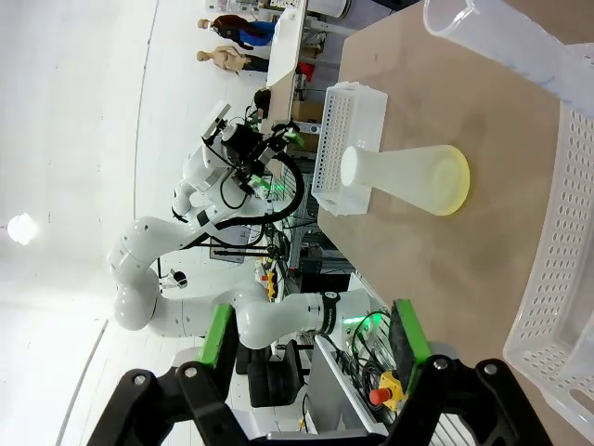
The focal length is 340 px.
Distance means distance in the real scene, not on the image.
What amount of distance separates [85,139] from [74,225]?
3.592 feet

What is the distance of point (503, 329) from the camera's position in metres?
0.343

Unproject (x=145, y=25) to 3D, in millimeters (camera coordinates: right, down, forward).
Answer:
(-1789, -2364, 3142)

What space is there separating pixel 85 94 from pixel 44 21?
1.257 m

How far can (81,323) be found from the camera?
2886 millimetres

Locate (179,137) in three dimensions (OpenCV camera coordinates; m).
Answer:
(-1.407, -1.071, 3.713)

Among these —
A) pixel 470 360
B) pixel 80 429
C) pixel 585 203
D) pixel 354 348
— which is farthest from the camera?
pixel 80 429

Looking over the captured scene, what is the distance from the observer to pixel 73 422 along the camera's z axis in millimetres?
1812

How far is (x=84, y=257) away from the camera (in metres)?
3.802

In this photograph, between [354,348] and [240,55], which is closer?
[354,348]

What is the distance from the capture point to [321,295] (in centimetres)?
92.9

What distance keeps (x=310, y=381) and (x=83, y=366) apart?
232.5 centimetres

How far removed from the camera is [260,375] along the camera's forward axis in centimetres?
266.2

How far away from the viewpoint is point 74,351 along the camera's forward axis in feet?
8.183

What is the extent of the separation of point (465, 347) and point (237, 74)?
3925 mm

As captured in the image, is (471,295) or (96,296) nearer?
(471,295)

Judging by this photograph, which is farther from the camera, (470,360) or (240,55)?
(240,55)

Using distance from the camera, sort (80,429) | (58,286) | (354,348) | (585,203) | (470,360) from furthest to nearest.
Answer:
(58,286) → (80,429) → (354,348) → (470,360) → (585,203)

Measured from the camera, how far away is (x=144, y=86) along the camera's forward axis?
3.391 meters

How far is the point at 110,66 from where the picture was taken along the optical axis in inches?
125.50

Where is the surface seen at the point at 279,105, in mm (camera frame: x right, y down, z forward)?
(-114, -730, 1906)

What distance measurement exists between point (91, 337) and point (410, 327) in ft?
11.462

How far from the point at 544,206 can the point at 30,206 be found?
486.6 cm
